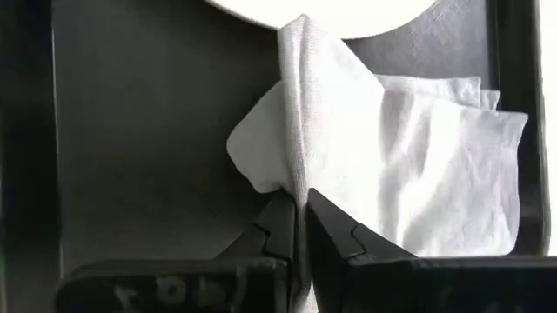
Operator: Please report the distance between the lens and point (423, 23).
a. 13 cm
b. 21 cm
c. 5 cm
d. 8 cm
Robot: b
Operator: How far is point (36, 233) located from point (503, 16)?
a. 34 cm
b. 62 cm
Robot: a
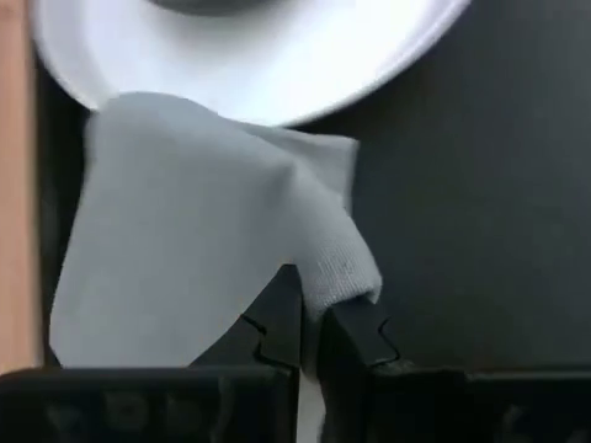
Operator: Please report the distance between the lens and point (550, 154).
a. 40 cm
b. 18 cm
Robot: b
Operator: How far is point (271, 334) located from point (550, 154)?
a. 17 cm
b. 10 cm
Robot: a
